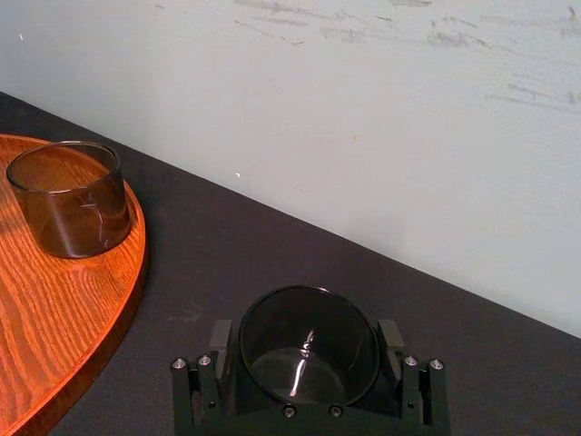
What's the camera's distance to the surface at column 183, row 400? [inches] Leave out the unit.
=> 5.5
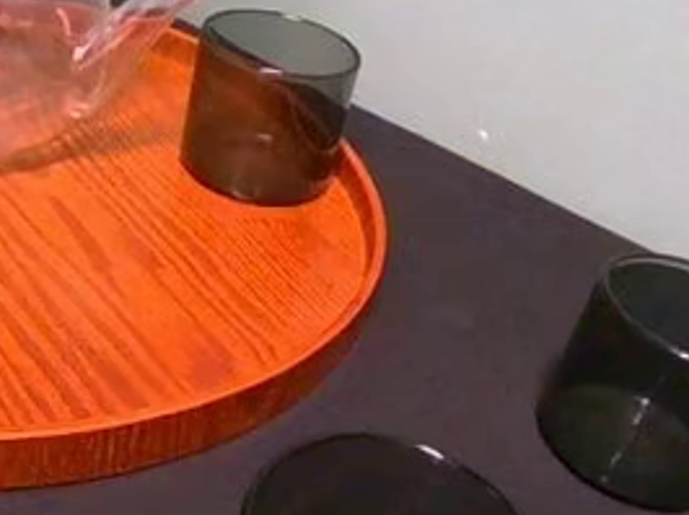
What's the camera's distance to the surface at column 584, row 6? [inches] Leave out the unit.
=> 19.1
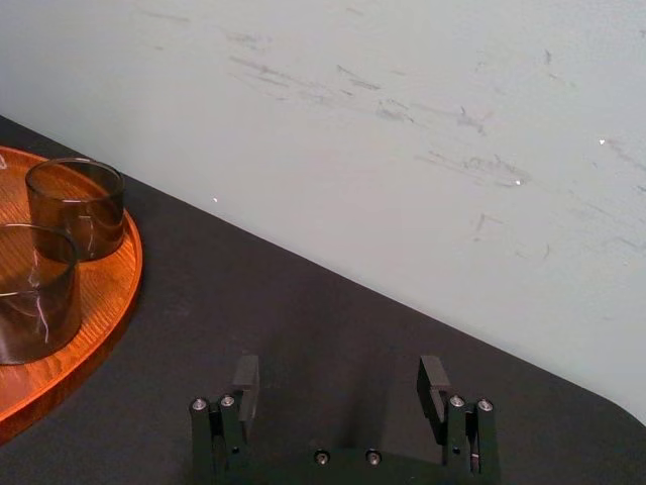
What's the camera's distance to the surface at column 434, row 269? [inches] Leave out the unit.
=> 15.3
